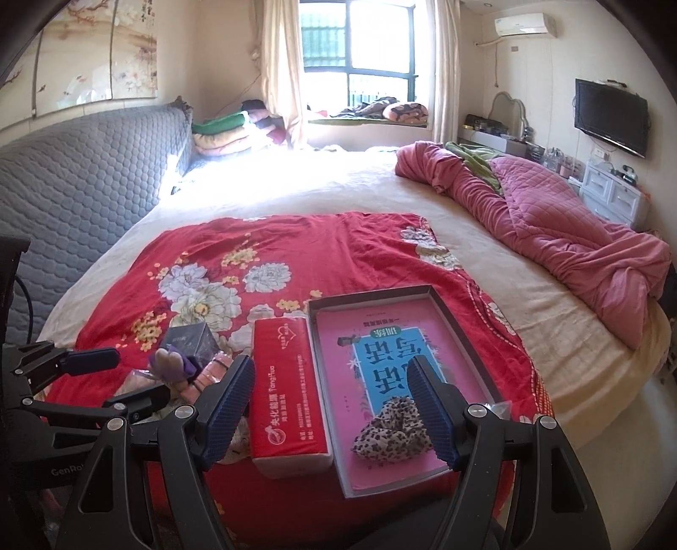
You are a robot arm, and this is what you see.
Input: The surface at (320, 120) — depth? I need it in millimetres. Roughly is fine.
Output: 2501mm
Input: Tell me the distance from the viewpoint to the surface at (441, 169). I need it in millimetres. Roughly is fine.
Output: 906mm
Input: I'd like the distance from the camera to the surface at (421, 148). I need it in millimetres. Roughly is fine.
Output: 1005mm
Input: For the surface at (356, 397) and the surface at (326, 190), whose distance to the camera is larger?
Output: the surface at (326, 190)
Input: which one closer to camera, the surface at (188, 201) or the surface at (332, 440)?
Output: the surface at (332, 440)
Input: How far is the surface at (356, 397) from the surface at (332, 440)? I need it in millimetres. Roughly is fine.
Output: 70mm
